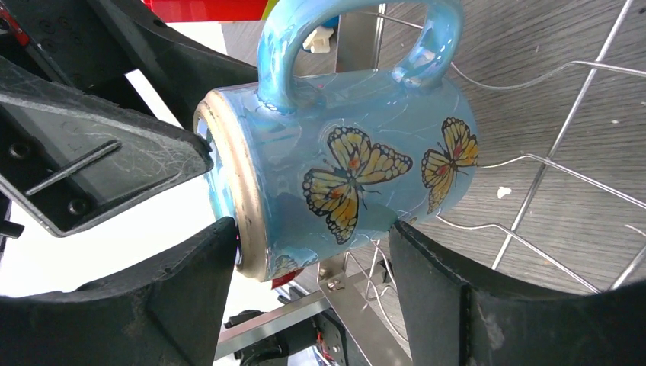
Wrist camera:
[request] Relative to my fingertips, how far to the side is the blue butterfly mug at pixel column 343, row 154? I need it in centimetres.
[reply] Right 1.2 cm.
[request] Quick one: depth of the blue butterfly mug at pixel column 343, row 154? I need it in centimetres.
[reply] Approx. 12.1 cm.
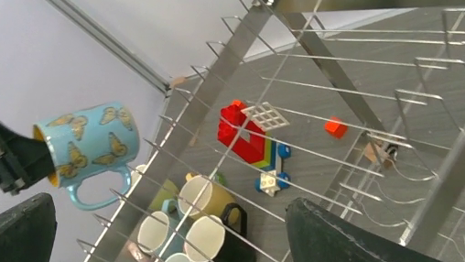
[request] Relative to my fingertips, how far to the side is the blue mug at pixel column 91, row 136? I need it in centimetres.
[reply] Left 9.9 cm.
[request] Quick one: depth of the blue mug at pixel column 91, row 136? I need it in centimetres.
[reply] Approx. 47.9 cm.
